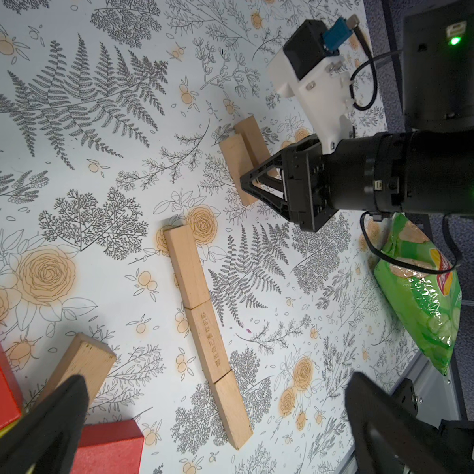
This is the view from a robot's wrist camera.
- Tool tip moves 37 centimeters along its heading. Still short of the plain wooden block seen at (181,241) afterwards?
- no
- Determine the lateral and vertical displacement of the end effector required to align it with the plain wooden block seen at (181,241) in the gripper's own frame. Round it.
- left by 3 centimeters, then down by 3 centimeters
